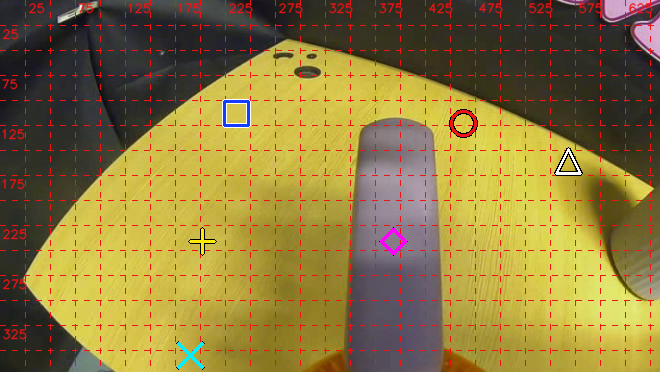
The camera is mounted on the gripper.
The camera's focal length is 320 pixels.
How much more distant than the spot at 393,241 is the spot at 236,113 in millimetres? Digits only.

375

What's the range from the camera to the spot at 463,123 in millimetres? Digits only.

524

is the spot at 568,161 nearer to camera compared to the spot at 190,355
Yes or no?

no

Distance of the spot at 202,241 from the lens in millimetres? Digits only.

335

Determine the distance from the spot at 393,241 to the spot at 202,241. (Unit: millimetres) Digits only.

283

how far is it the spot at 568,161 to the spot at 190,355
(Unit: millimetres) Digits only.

690

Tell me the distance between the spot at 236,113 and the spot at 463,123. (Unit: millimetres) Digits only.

391

